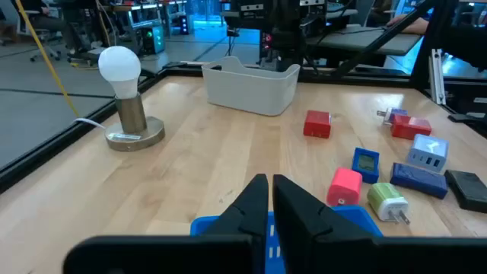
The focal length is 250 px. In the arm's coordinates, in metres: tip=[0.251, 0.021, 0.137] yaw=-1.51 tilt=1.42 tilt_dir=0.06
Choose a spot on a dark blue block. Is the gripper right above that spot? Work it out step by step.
Dark blue block: pixel (409, 177)
Where the gripper would land: below the picture
Error right in the picture: about 0.209 m
Error up in the picture: about 0.174 m
Picture right, in the arm's axes = (cos(yaw), sin(yaw)) = (cos(-1.51), sin(-1.51)) = (0.061, -0.998)
Picture up, in the arm's axes = (-sin(yaw), cos(yaw)) = (0.998, 0.061)
Move = error right * picture right + error up * picture up = 0.209 * (0.061, -0.998) + 0.174 * (0.998, 0.061) = (0.186, -0.198) m
New position = tip + move = (0.251, 0.021) + (0.186, -0.198) = (0.437, -0.177) m
Length of the move = sqrt(0.186^2 + (-0.198)^2) = 0.272 m
Lined up (within 0.02 m)? 0.272 >= 0.02, so no
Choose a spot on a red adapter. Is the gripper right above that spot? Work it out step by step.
Red adapter: pixel (344, 190)
Where the gripper would land: below the picture
Error right in the picture: about 0.105 m
Error up in the picture: about 0.135 m
Picture right, in the arm's axes = (cos(yaw), sin(yaw)) = (cos(-1.51), sin(-1.51)) = (0.061, -0.998)
Picture up, in the arm's axes = (-sin(yaw), cos(yaw)) = (0.998, 0.061)
Move = error right * picture right + error up * picture up = 0.105 * (0.061, -0.998) + 0.135 * (0.998, 0.061) = (0.141, -0.097) m
New position = tip + move = (0.251, 0.021) + (0.141, -0.097) = (0.392, -0.076) m
Length of the move = sqrt(0.141^2 + (-0.097)^2) = 0.171 m
Lined up (within 0.02 m)? 0.171 >= 0.02, so no
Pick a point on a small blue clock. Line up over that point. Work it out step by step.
Small blue clock: pixel (366, 157)
Where the gripper would land: below the picture
Error right in the picture: about 0.174 m
Error up in the picture: about 0.227 m
Picture right, in the arm's axes = (cos(yaw), sin(yaw)) = (cos(-1.51), sin(-1.51)) = (0.061, -0.998)
Picture up, in the arm's axes = (-sin(yaw), cos(yaw)) = (0.998, 0.061)
Move = error right * picture right + error up * picture up = 0.174 * (0.061, -0.998) + 0.227 * (0.998, 0.061) = (0.237, -0.160) m
New position = tip + move = (0.251, 0.021) + (0.237, -0.160) = (0.488, -0.139) m
Length of the move = sqrt(0.237^2 + (-0.160)^2) = 0.286 m
Lined up already (within 0.02 m)? 0.286 >= 0.02, so no
